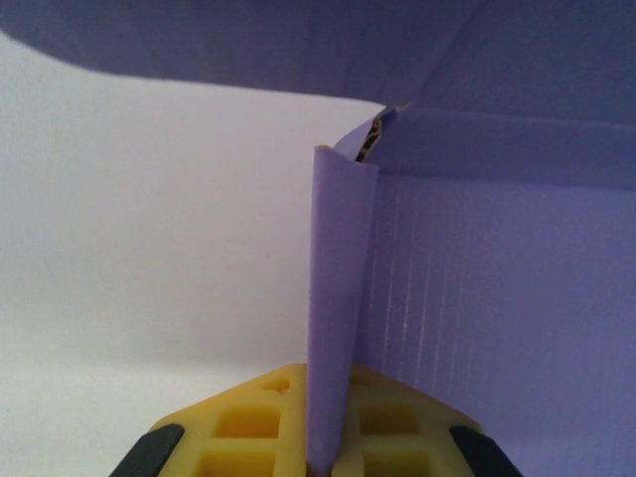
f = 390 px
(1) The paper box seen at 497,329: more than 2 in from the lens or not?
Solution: Yes
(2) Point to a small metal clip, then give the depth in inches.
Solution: Small metal clip not visible
